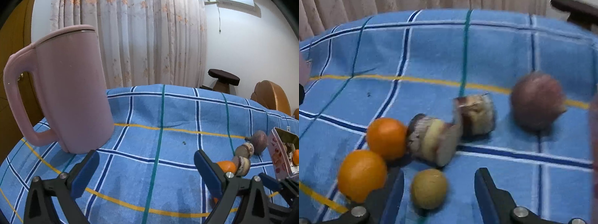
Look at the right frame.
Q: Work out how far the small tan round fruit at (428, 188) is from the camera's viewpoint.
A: 122 mm.
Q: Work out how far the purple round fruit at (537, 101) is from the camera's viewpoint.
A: 144 mm.
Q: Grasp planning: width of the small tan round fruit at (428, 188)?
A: 24 mm.
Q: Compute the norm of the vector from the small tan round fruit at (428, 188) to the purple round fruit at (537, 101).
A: 104 mm.
